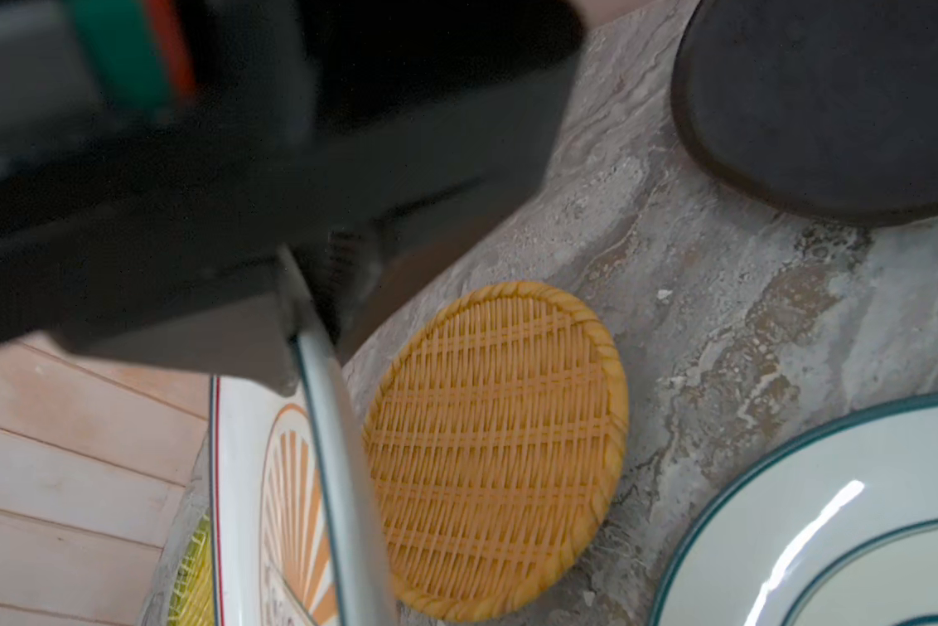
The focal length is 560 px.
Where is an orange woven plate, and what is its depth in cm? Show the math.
Position in the image: (499, 414)
Opposite edges: (472, 292), (531, 599)
Apparent span = √((531 − 472)² + (599 − 292)²) = 313 px
Physical span ≈ 16.9 cm
Depth = focal length × physical span ÷ apparent span = 560 × 16.9 ÷ 313 = 30.2 cm
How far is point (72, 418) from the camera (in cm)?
53.4
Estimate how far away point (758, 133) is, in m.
0.256
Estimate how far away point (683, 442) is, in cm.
24.2
